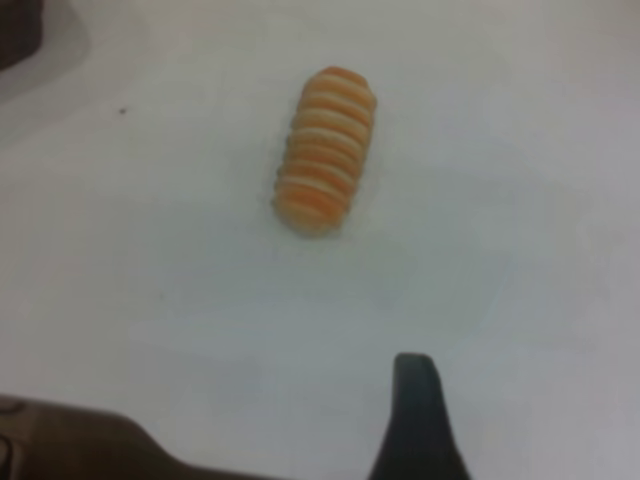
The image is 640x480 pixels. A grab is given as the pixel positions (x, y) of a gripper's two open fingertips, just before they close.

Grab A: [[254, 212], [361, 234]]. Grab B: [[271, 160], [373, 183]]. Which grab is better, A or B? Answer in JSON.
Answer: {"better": "B", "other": "off_balance"}

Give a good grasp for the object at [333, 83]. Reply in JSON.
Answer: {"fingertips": [[275, 144], [377, 165]]}

